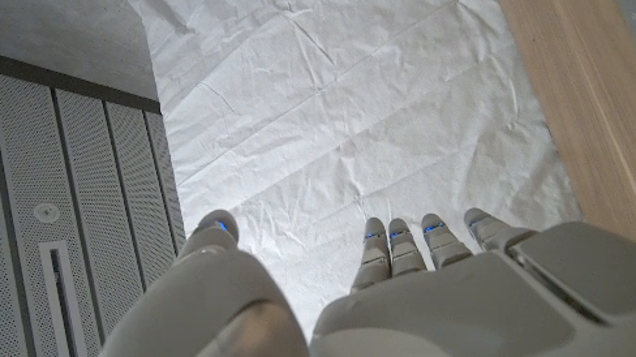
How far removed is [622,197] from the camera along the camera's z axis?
1.000 ft

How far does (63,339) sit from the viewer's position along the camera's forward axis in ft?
3.328

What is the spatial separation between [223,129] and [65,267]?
0.888 metres

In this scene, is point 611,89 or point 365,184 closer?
point 611,89

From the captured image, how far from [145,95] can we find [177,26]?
106.6 centimetres

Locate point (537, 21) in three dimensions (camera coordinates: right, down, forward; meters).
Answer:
(0.285, -0.186, 0.374)

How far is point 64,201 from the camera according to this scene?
3.891ft

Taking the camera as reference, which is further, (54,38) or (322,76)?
(54,38)

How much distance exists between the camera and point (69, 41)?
123.5 cm

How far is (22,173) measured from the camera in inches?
43.48

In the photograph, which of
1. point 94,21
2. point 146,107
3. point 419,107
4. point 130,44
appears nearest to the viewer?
point 419,107

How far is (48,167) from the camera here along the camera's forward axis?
46.56 inches

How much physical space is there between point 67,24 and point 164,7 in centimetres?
55.4

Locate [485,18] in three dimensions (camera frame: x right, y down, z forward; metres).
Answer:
(0.287, -0.248, 0.498)

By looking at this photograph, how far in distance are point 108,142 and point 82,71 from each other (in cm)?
30.3

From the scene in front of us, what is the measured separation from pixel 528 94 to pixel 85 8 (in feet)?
4.664

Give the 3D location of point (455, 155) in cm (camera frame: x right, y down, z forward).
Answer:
(24.3, -3.6, 49.9)

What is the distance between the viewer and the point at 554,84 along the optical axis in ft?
1.257

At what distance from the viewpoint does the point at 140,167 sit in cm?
153.7

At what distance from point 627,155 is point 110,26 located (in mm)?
1577

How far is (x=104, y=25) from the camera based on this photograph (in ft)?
4.011

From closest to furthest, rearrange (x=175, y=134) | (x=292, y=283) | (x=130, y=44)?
(x=292, y=283) < (x=175, y=134) < (x=130, y=44)
